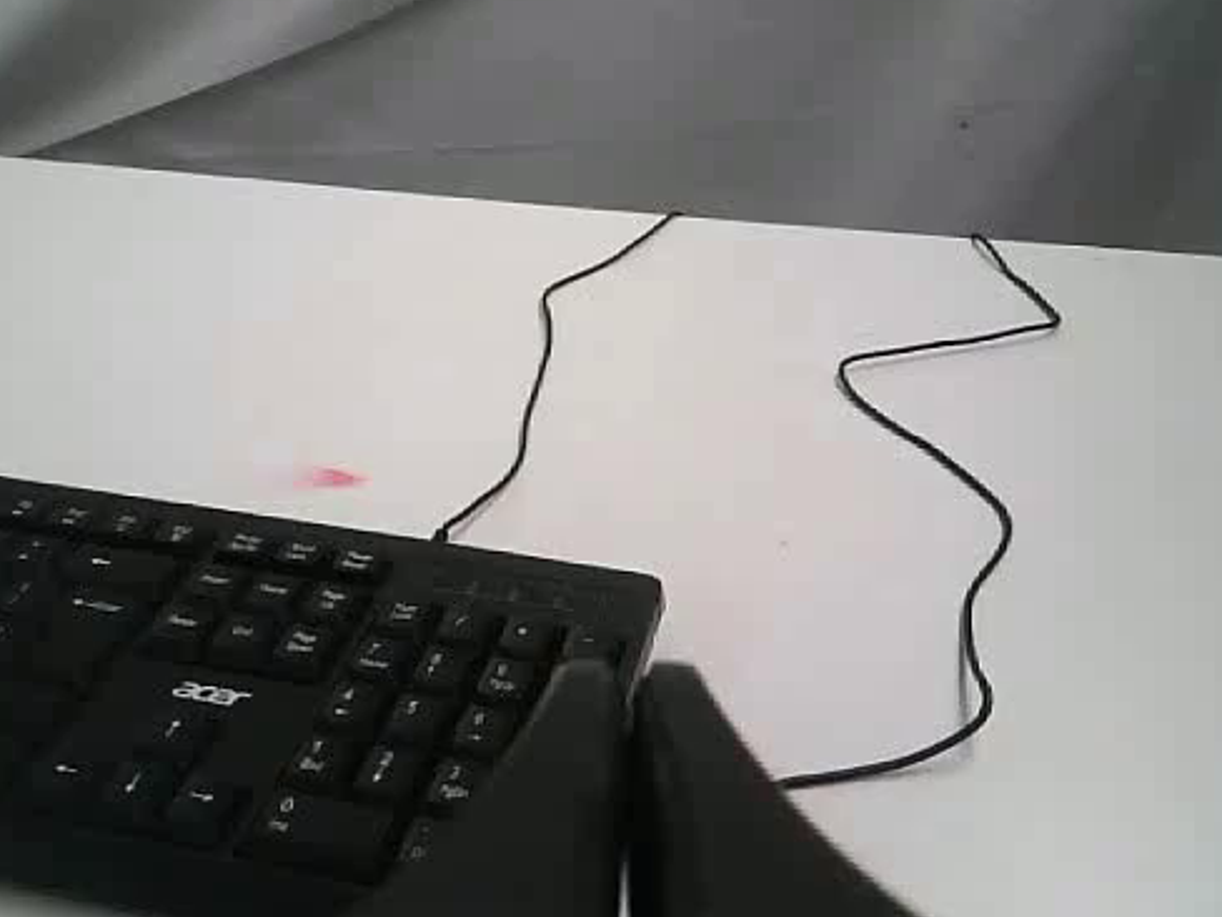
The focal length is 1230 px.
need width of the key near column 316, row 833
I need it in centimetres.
1.6 cm
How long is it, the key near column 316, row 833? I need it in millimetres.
32 mm
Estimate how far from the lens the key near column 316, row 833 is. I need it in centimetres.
29.5 cm
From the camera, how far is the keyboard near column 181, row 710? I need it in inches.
12.9 in
